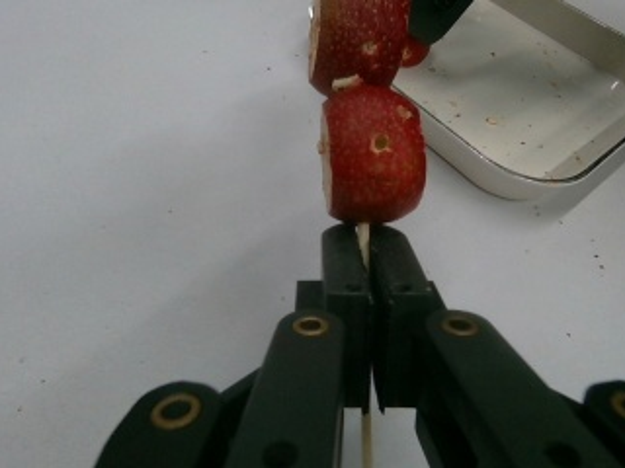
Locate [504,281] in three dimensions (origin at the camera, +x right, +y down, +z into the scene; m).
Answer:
(0.068, 0.017, 0.148)

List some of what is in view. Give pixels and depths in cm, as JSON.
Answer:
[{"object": "skewer", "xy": [362, 238], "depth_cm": 9.0}]

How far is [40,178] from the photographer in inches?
5.92

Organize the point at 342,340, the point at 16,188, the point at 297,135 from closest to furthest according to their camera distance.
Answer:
the point at 342,340, the point at 16,188, the point at 297,135

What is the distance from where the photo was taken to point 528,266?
0.154 m

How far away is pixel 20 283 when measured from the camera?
0.128m

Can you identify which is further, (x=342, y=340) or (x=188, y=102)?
(x=188, y=102)

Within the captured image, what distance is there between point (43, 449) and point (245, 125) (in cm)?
12.9

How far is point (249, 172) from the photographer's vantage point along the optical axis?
16.3 centimetres

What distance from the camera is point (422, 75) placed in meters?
0.209

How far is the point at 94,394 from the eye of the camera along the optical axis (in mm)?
112

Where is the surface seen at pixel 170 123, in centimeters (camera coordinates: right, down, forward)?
(-5.8, -4.5, 17.3)

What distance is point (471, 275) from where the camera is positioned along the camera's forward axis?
0.486 ft

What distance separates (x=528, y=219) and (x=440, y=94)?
0.075 meters

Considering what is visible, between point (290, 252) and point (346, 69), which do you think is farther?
point (290, 252)

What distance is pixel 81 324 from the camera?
123mm

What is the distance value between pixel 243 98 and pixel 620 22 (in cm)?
26.8

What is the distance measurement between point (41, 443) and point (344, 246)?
0.090 meters
